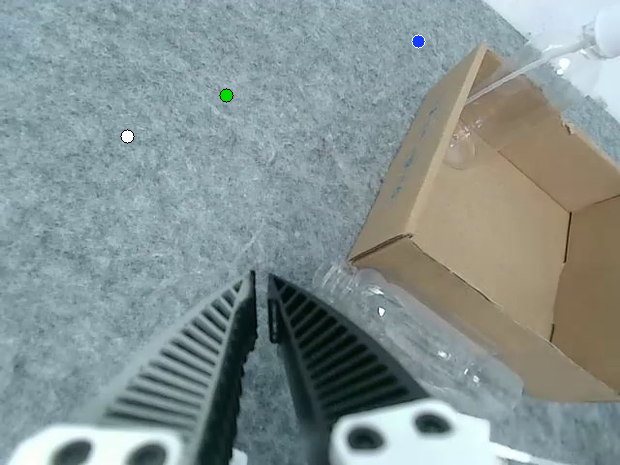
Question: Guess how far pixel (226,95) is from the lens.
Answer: Approximately 9.4 inches.

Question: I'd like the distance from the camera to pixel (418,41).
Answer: Approximately 13.2 inches.

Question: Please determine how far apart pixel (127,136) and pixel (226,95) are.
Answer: Approximately 2.3 inches.

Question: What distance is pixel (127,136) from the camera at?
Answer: Approximately 8.2 inches.

